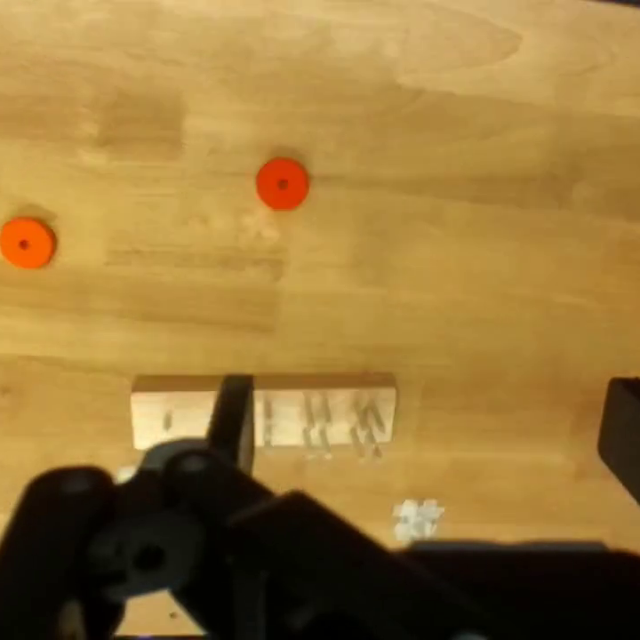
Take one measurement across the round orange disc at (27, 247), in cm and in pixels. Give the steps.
Physical span ≈ 3.6 cm
Opposite edges: (27, 218), (27, 268)
Apparent span = 268 - 218 = 50 px
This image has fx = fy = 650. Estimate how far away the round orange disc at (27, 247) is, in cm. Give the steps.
Depth = focal length × physical span / apparent span = 650 × 3.6 / 50 = 46.8 cm
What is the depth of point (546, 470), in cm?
60.9
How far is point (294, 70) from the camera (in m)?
0.442
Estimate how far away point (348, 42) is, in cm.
43.9
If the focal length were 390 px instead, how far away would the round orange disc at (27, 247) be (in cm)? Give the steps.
Depth = focal length × physical span / apparent span = 390 × 3.6 / 50 = 28.1 cm
